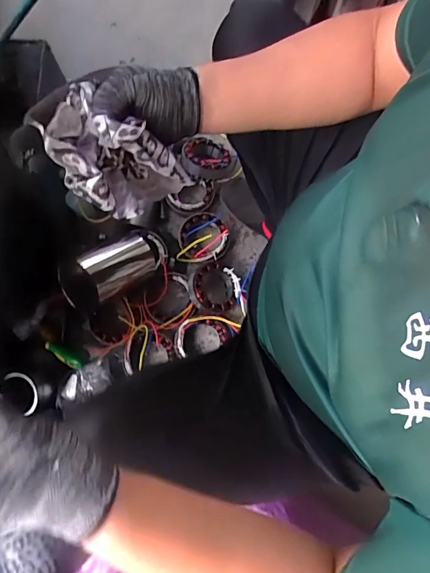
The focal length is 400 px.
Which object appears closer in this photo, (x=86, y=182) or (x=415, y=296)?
(x=415, y=296)

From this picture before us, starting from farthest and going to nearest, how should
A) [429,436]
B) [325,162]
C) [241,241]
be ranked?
1. [241,241]
2. [325,162]
3. [429,436]

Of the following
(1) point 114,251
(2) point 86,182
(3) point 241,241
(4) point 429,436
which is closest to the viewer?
(4) point 429,436

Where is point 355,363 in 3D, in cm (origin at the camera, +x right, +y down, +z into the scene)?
(11.1, 6.1, 31.8)

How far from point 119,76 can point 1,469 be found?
33.2cm

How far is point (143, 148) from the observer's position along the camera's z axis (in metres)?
0.407

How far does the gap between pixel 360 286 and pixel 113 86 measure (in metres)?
0.284

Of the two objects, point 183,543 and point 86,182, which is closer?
point 183,543

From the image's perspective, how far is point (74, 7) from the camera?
36.43 inches

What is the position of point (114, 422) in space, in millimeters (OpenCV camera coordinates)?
(-110, 150, 440)

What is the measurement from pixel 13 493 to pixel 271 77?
437 millimetres

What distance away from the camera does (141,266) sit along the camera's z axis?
0.863 meters

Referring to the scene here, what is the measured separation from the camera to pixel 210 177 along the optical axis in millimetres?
944

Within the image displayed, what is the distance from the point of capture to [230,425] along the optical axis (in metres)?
0.467

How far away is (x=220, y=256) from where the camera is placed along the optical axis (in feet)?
2.991

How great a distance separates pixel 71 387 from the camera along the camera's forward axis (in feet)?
2.808

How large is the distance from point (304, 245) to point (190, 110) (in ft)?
0.607

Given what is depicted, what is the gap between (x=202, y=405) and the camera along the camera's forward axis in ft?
1.546

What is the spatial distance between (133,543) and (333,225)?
31.3 cm

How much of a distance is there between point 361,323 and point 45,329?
739 millimetres

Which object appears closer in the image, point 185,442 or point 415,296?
point 415,296

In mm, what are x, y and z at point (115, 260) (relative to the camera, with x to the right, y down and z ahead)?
(-206, -54, 826)

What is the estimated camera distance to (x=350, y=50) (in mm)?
438
